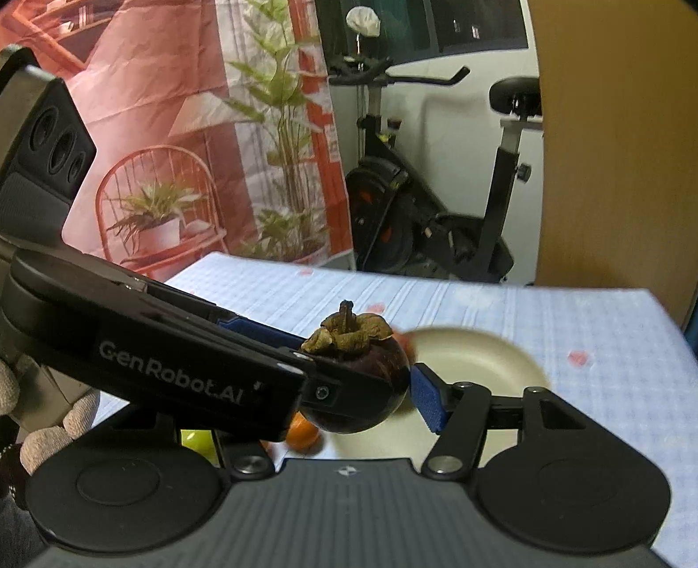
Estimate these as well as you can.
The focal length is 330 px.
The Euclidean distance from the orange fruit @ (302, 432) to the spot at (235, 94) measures 1052 millimetres.
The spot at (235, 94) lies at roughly 912 millimetres from the camera.
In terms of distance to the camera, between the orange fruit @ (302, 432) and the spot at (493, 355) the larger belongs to the spot at (493, 355).
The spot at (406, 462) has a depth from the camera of 58 millimetres.
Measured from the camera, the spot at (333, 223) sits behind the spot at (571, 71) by 974 millimetres.
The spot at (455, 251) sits 1049 millimetres from the camera.
